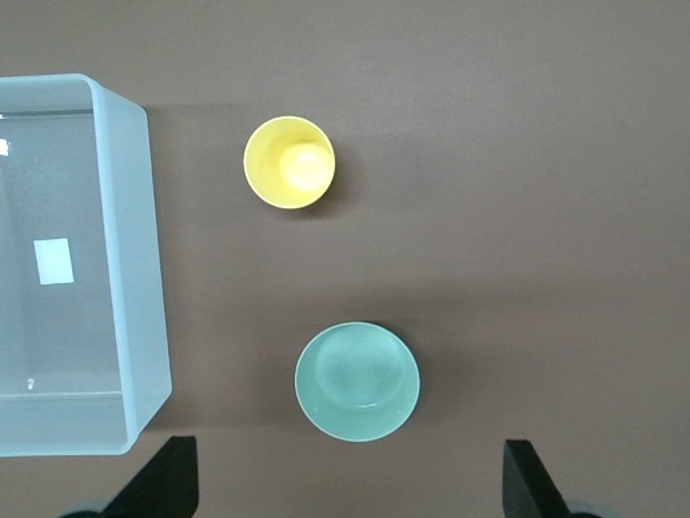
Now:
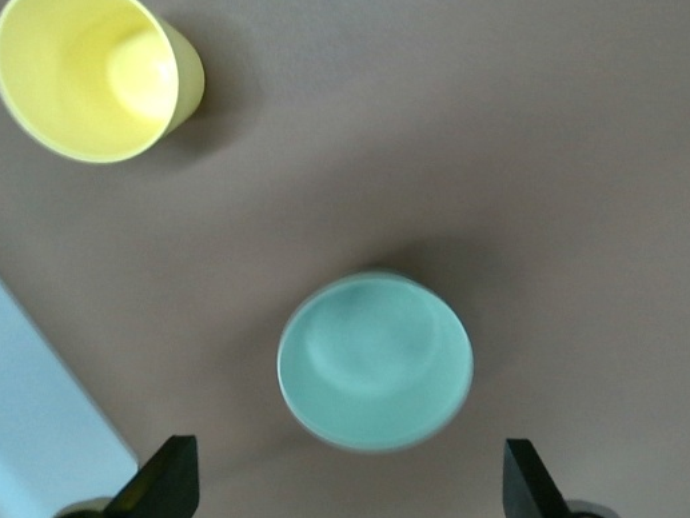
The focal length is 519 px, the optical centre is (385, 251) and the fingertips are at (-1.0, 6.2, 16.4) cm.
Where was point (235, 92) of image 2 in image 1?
[344, 191]
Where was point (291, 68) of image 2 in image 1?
[381, 191]
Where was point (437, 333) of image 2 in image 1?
[401, 380]
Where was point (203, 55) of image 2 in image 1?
[337, 166]
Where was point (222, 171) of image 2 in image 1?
[317, 231]
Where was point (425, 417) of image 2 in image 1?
[373, 431]
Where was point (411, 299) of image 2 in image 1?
[393, 351]
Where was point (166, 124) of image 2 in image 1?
[311, 199]
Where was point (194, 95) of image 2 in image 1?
[326, 187]
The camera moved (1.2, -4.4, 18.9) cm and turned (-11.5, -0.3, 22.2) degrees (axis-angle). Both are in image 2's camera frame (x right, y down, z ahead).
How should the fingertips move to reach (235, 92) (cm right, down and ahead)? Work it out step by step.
Match in image 1: (344, 191)
Lens distortion: small
Without the rotation = (344, 191) rotated by (11.5, 0.3, -22.2) degrees = (304, 105)
Parallax in x = 304 − 235 = 69 px
Pixels from centre = 304 − 385 = -81 px
Depth = (focal length × move right − pixels from centre × move ahead) ÷ parallax = (519 × 1.2 − (-81) × 18.9) ÷ 69 = (622.8 − (-1530.9)) ÷ 69 = 2153.7 ÷ 69 = 31.2 cm
Right of the camera = (x − centre x) × depth ÷ focal length = (235 − 385) × 31.2 ÷ 519 = -9.0 cm
Down from the camera = (y − centre y) × depth ÷ focal length = (92 − 251) × 31.2 ÷ 519 = -9.6 cm
Offset = (right, down, depth) − fingertips = (-9.0, -9.6, 31.2) − (-1.0, 6.2, 16.4) = (-8.0, -15.8, 14.8) cm
Is that point where the fingertips would close? no
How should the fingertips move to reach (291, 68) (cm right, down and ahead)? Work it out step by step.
Match in image 1: (381, 191)
Lens distortion: small
Without the rotation = (381, 191) rotated by (11.5, 0.3, -22.2) degrees = (340, 90)
Parallax in x = 340 − 291 = 49 px
Pixels from centre = 340 − 385 = -45 px
Depth = (focal length × move right − pixels from centre × move ahead) ÷ parallax = (519 × 1.2 − (-45) × 18.9) ÷ 49 = (622.8 − (-850.5)) ÷ 49 = 1473.3 ÷ 49 = 30.1 cm
Right of the camera = (x − centre x) × depth ÷ focal length = (291 − 385) × 30.1 ÷ 519 = -5.5 cm
Down from the camera = (y − centre y) × depth ÷ focal length = (68 − 251) × 30.1 ÷ 519 = -10.6 cm
Offset = (right, down, depth) − fingertips = (-5.5, -10.6, 30.1) − (-1.0, 6.2, 16.4) = (-4.5, -16.8, 13.7) cm
Is that point where the fingertips would close? no
